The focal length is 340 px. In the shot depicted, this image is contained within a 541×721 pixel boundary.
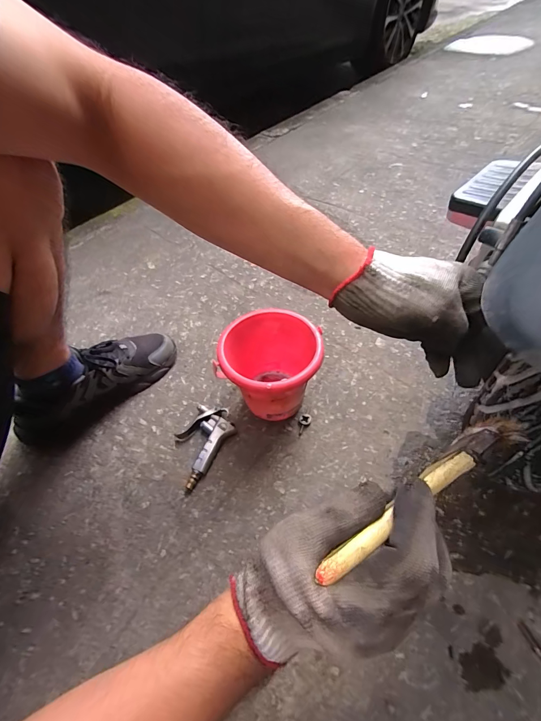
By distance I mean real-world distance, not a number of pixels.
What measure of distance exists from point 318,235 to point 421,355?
0.436 meters

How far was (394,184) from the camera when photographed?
42.12 inches

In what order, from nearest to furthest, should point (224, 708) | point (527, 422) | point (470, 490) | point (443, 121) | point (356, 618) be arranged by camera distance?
point (356, 618)
point (224, 708)
point (527, 422)
point (470, 490)
point (443, 121)

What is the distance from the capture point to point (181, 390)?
1.989 feet

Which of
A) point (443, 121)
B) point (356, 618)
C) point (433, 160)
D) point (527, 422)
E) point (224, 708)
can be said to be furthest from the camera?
point (443, 121)

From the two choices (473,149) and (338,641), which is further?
(473,149)

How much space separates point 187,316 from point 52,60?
1.756 feet

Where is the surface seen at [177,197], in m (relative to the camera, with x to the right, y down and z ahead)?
(-0.076, -0.133, 0.275)

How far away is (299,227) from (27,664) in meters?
0.559

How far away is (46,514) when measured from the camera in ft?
1.615

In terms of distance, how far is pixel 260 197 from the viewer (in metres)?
0.260

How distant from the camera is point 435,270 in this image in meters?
0.253

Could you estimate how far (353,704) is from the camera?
1.125 ft

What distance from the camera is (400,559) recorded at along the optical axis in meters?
0.173

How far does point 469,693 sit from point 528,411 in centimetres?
32.7

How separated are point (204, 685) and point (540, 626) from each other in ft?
1.287

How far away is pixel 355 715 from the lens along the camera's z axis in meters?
0.338

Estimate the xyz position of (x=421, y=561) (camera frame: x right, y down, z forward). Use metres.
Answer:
(0.076, 0.101, 0.169)

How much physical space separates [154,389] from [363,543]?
0.499 metres

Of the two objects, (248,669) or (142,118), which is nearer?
(248,669)

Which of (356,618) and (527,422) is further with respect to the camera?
(527,422)

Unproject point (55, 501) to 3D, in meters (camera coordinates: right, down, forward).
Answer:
(-0.322, 0.211, 0.504)

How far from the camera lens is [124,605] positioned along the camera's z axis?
1.345ft
